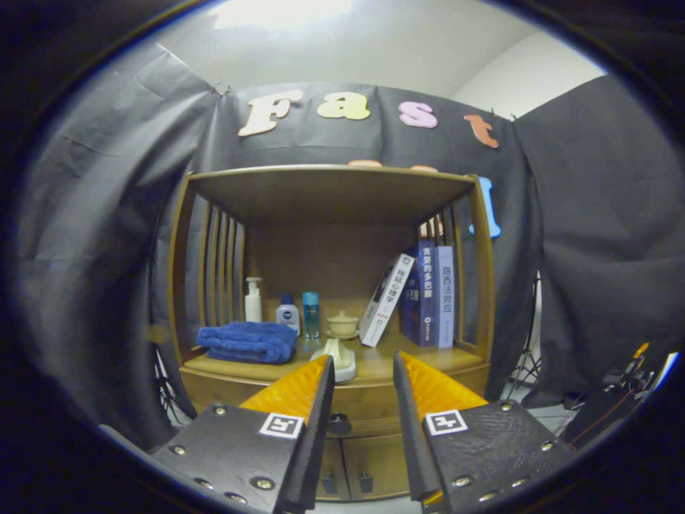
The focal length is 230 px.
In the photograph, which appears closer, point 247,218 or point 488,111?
point 247,218

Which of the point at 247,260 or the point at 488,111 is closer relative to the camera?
the point at 247,260

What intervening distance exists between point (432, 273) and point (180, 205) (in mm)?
533

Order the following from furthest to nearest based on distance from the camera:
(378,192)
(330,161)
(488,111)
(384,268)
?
(488,111)
(330,161)
(384,268)
(378,192)

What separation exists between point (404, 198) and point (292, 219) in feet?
1.034

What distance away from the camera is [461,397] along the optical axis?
2.96 inches

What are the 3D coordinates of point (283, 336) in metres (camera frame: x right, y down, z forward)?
(-0.117, 0.175, 0.421)

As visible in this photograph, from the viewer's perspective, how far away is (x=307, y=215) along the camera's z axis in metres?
0.609

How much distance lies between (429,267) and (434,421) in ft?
1.509

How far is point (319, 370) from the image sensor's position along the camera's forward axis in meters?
0.118

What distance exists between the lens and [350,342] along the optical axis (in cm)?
54.0

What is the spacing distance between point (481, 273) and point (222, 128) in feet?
3.823

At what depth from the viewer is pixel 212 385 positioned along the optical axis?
0.289 m

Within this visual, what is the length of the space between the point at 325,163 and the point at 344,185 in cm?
42.0

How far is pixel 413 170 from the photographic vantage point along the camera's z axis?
1.249ft

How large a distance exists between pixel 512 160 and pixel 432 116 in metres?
0.477

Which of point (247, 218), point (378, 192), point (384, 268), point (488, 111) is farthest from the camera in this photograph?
point (488, 111)

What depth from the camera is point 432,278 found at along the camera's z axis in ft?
1.582

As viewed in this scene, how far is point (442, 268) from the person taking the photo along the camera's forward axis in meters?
0.463

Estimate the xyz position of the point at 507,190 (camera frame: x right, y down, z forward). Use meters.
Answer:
(0.732, -0.356, 0.823)

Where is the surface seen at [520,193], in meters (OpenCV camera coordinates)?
(0.799, -0.347, 0.803)

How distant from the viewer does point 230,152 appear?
78.8cm

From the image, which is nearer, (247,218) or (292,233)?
(247,218)
